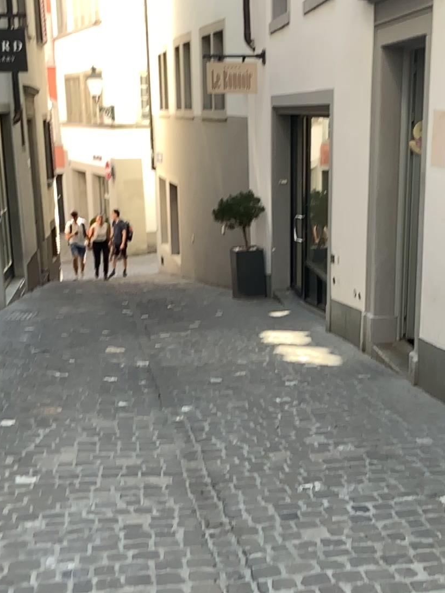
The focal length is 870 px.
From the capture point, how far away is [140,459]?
13.9 ft

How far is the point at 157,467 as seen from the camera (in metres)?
4.10

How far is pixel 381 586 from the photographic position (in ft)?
9.00

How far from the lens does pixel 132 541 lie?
3.20 metres

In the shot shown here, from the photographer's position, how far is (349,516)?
133 inches

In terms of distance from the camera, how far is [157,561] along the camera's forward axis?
3014 mm
